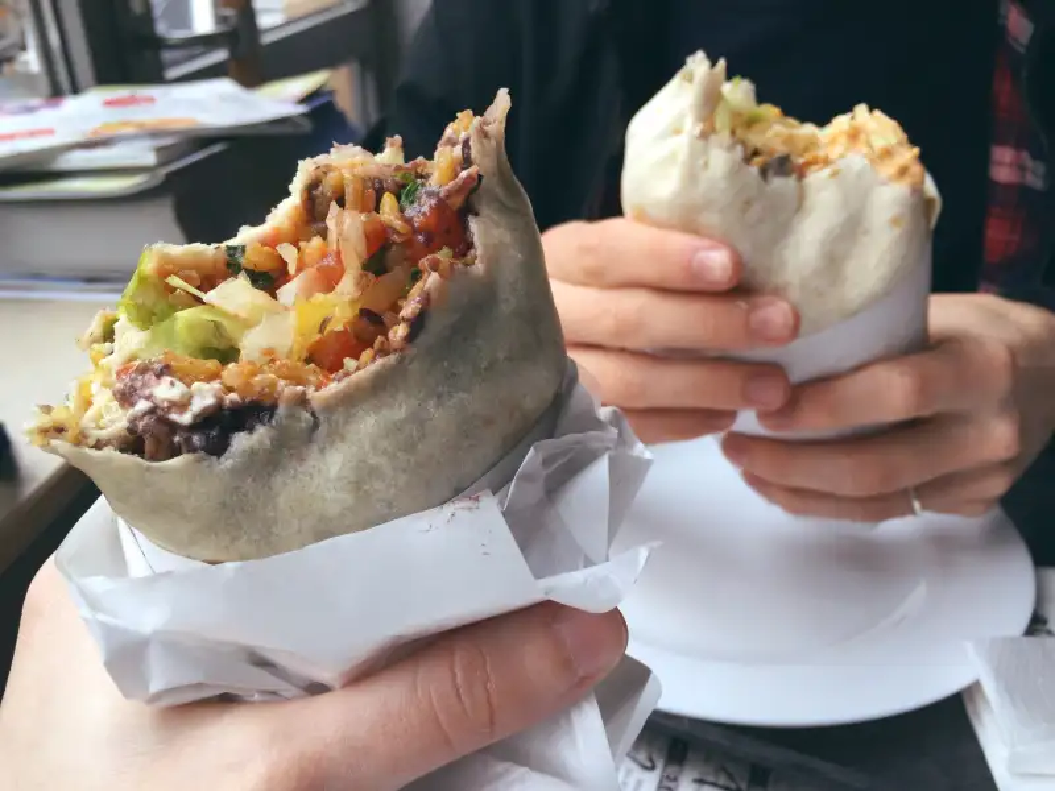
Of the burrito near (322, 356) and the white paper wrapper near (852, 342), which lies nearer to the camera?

burrito

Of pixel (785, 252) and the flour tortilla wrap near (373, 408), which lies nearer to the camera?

flour tortilla wrap near (373, 408)

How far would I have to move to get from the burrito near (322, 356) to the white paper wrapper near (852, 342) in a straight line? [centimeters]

19.5

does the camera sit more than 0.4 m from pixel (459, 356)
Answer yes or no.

No.

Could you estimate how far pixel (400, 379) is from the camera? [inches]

9.2

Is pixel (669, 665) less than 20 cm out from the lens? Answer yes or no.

No.

